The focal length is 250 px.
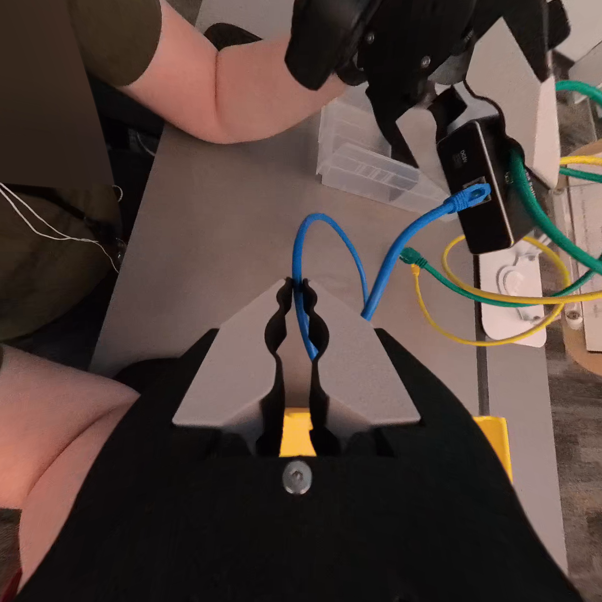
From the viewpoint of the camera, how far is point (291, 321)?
0.369 m

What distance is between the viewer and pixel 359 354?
0.085 m

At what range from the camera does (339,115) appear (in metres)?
0.468

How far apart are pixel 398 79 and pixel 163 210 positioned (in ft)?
1.013

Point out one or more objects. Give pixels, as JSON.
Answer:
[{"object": "blue cord", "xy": [303, 312]}]

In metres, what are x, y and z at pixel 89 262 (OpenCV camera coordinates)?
(-0.305, -0.055, 0.364)

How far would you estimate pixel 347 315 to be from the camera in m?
0.103

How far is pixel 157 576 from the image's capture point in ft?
0.128

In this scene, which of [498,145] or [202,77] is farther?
[202,77]

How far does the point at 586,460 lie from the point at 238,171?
2.330 metres

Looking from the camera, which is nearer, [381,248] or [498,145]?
[498,145]

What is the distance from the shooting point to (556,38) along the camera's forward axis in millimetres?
140

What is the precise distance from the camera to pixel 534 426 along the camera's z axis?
46.2 centimetres

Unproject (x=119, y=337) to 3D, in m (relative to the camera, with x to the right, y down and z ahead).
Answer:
(-0.217, 0.043, 0.302)

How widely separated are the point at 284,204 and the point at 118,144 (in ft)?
1.297

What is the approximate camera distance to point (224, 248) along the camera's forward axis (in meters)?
0.360

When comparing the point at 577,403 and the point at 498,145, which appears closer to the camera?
the point at 498,145

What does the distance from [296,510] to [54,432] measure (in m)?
0.241
